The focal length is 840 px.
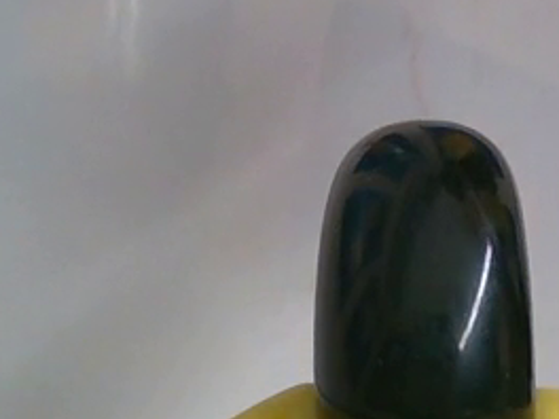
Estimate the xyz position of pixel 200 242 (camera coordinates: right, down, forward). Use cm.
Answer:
(-2.7, 1.1, 30.5)

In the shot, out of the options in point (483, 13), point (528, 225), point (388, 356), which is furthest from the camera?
point (483, 13)

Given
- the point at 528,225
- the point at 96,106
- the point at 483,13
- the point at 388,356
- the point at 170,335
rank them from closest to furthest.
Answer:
the point at 388,356
the point at 170,335
the point at 528,225
the point at 96,106
the point at 483,13

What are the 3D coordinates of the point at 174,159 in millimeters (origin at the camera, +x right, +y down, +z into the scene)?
(-40, -20, 341)

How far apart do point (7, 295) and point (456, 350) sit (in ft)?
0.748

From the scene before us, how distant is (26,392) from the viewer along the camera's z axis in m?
0.249

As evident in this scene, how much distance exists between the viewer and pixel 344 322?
0.074 m

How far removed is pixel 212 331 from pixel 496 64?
25.5 cm

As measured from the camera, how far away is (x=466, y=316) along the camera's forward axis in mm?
70

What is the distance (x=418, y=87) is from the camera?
1.362 feet

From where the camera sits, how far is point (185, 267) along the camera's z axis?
0.295 meters

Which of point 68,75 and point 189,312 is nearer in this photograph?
point 189,312

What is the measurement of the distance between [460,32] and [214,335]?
27.8cm

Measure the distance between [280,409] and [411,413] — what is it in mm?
21

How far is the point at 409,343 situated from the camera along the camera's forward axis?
2.76 inches

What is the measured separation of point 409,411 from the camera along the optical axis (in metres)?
0.070

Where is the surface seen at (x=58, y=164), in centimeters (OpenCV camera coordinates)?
(-8.1, -1.8, 32.8)

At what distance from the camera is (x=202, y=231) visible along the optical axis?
0.310 meters

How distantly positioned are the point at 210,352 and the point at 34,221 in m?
0.082

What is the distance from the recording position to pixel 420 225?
0.241ft

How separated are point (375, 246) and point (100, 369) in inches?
7.78

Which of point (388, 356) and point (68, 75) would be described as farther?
point (68, 75)

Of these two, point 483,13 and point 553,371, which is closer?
point 553,371
